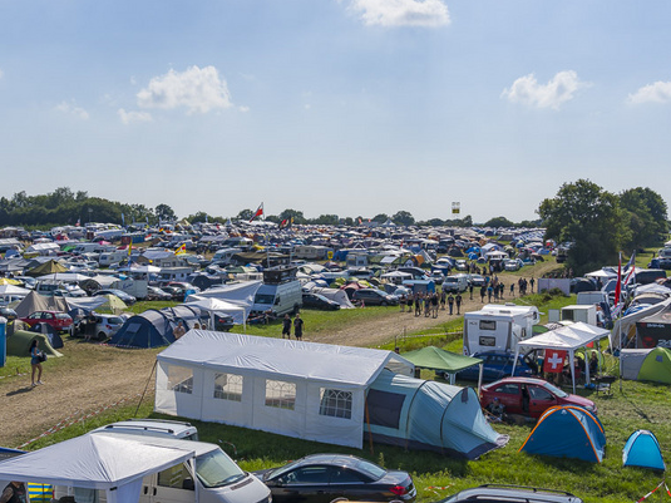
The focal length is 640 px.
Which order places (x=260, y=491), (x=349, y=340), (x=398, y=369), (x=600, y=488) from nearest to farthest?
(x=260, y=491) < (x=600, y=488) < (x=398, y=369) < (x=349, y=340)

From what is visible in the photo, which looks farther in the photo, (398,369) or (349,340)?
(349,340)

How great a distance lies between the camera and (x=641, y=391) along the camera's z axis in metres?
23.1

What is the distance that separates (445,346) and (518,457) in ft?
45.7

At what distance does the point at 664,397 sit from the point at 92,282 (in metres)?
34.4

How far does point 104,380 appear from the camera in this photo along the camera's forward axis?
2286 centimetres

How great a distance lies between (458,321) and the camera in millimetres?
37767

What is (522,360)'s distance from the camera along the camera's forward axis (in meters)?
24.5

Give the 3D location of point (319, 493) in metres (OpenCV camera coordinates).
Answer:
(-0.30, 4.42, 11.56)

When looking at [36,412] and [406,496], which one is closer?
[406,496]

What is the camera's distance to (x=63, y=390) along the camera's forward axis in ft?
69.8

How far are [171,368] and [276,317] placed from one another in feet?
58.2

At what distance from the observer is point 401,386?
16341mm

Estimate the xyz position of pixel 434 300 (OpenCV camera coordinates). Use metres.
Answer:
(6.40, 3.20, 41.62)

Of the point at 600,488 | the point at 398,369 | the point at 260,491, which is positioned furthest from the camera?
the point at 398,369

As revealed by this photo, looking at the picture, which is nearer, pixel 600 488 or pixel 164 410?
pixel 600 488

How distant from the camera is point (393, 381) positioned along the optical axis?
1651 cm

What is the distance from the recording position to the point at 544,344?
867 inches

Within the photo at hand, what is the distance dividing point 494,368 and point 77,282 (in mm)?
30794

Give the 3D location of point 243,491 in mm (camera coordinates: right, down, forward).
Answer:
(-1589, 4157, 10958)

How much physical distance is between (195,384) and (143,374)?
650 cm

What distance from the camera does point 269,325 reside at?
34.9 m

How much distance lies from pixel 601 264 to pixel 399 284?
2318 centimetres
